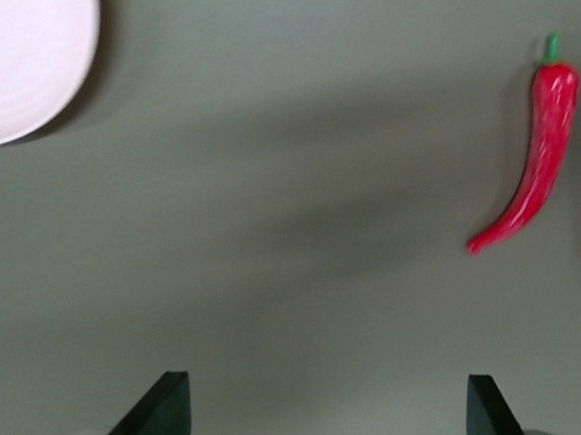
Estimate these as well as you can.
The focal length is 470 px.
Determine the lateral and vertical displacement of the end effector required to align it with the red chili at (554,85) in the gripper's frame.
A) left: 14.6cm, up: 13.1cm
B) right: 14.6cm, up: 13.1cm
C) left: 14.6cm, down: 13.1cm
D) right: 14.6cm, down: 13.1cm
B)
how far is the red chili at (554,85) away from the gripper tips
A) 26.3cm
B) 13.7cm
A)
